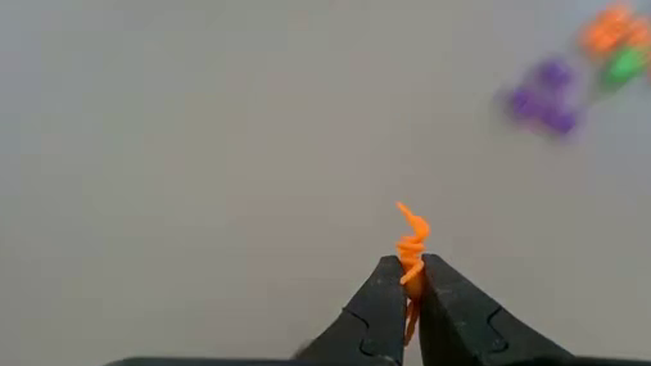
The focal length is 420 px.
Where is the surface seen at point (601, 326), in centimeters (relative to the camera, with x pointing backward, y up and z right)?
(-19.3, -7.2, 13.8)

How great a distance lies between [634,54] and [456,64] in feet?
0.430

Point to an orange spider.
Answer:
(411,245)

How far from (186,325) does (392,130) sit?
0.482 ft

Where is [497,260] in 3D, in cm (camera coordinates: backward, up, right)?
(-20.7, -4.0, 8.9)

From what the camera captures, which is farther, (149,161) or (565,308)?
(149,161)

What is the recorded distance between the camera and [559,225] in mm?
217

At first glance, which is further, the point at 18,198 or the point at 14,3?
the point at 14,3

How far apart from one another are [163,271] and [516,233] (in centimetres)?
17.9

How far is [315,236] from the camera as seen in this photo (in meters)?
0.208

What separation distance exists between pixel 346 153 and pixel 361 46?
0.078 m

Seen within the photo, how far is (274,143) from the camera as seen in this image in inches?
9.10

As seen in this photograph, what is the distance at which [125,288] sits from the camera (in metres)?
0.193

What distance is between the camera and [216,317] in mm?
188

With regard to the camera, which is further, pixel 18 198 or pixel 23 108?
pixel 23 108

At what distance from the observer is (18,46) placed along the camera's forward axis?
251mm

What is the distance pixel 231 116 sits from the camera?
0.238m

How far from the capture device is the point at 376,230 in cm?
21.1
